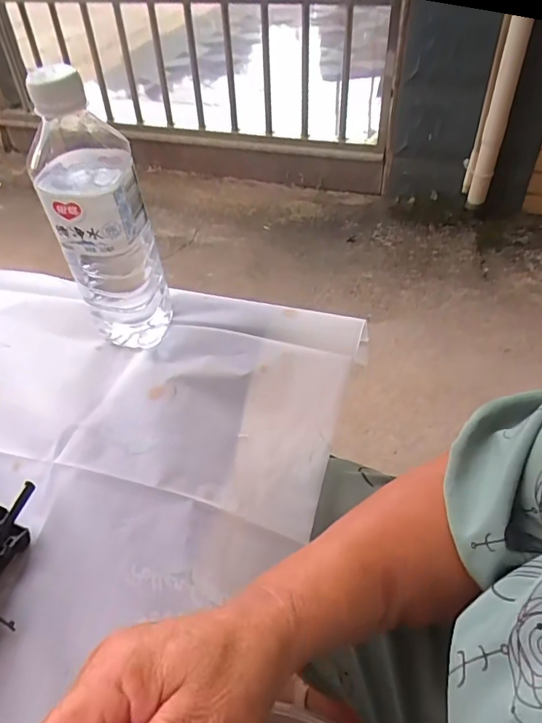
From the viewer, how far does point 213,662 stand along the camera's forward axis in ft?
0.689

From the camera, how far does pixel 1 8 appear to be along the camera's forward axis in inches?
75.77

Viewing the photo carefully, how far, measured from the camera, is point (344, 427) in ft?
3.263

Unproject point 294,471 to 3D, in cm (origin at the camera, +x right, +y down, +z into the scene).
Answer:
(1.7, 7.9, 37.4)

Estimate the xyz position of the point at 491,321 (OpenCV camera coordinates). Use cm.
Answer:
(51.8, -9.3, 122.8)

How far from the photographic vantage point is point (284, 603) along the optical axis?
247mm

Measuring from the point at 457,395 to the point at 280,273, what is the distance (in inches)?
22.54

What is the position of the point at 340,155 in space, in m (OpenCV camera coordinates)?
(0.214, -0.634, 1.609)

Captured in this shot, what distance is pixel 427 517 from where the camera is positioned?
1.006 ft

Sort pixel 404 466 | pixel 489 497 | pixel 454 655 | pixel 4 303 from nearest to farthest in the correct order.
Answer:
pixel 454 655 → pixel 489 497 → pixel 4 303 → pixel 404 466

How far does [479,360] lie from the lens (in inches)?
45.05

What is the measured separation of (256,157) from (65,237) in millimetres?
1470

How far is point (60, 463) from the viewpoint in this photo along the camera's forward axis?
13.93 inches

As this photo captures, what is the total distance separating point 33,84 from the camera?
1.024 ft

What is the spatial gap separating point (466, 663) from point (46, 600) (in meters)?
0.231

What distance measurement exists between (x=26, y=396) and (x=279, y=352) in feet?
0.654

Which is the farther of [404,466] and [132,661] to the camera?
[404,466]

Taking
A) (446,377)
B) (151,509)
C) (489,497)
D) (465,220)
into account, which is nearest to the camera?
(489,497)

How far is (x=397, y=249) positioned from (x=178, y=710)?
1346mm

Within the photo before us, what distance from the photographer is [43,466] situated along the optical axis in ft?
1.175

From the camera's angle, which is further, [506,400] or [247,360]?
[247,360]

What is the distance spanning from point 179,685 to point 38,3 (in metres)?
2.090

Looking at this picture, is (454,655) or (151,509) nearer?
(454,655)
